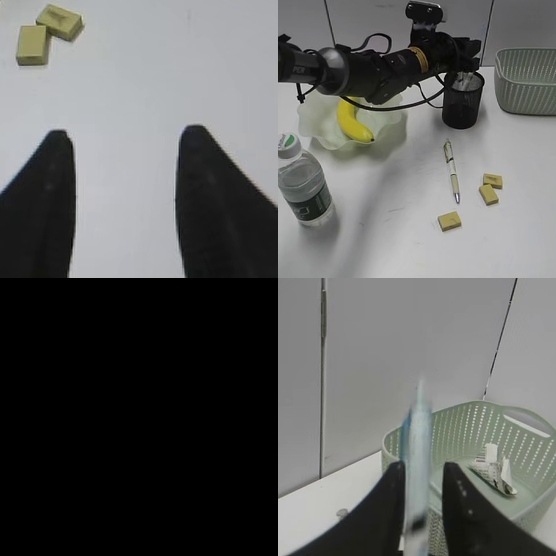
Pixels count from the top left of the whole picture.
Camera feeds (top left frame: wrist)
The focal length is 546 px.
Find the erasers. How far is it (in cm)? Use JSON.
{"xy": [32, 45], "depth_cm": 39.8}
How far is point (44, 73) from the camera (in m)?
0.395
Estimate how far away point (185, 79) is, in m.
0.385
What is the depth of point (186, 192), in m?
0.106
